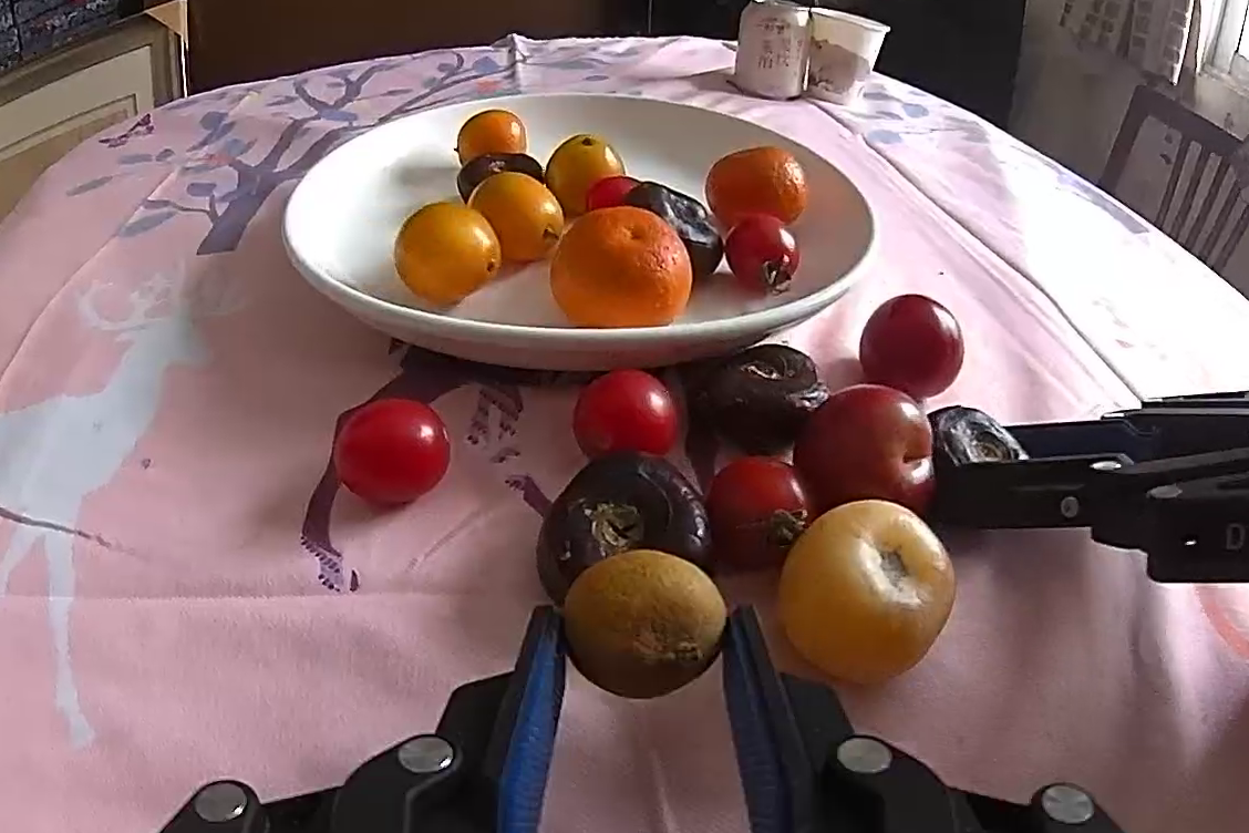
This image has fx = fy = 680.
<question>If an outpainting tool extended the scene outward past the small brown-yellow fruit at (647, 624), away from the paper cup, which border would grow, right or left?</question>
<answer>Left.</answer>
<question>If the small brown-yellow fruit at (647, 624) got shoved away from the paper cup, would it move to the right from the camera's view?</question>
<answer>No.</answer>
